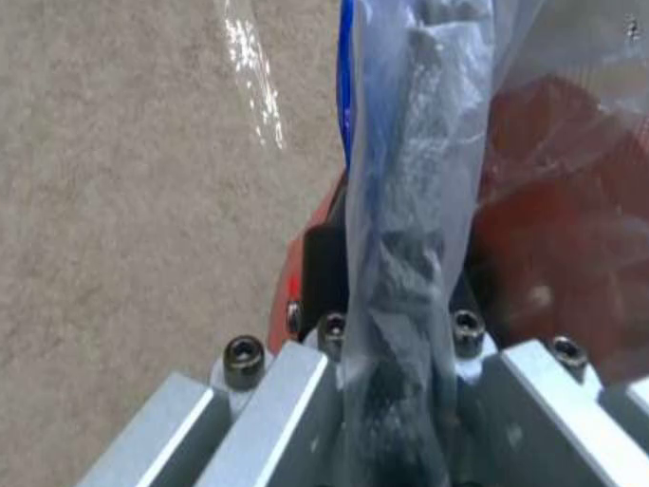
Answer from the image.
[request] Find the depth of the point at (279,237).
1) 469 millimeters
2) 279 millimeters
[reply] 1
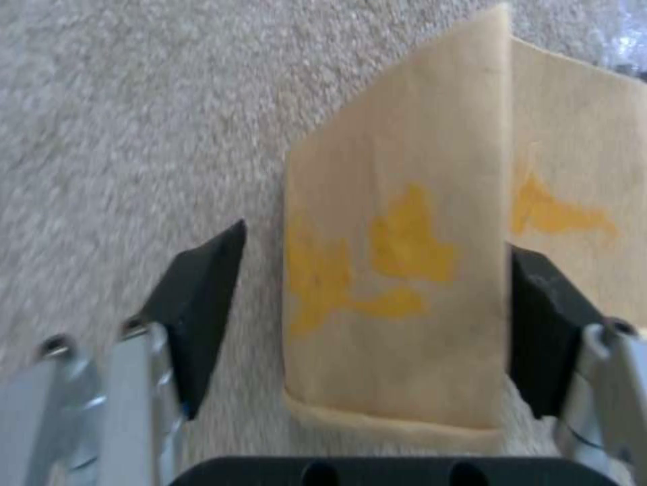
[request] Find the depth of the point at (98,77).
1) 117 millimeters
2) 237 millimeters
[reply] 1
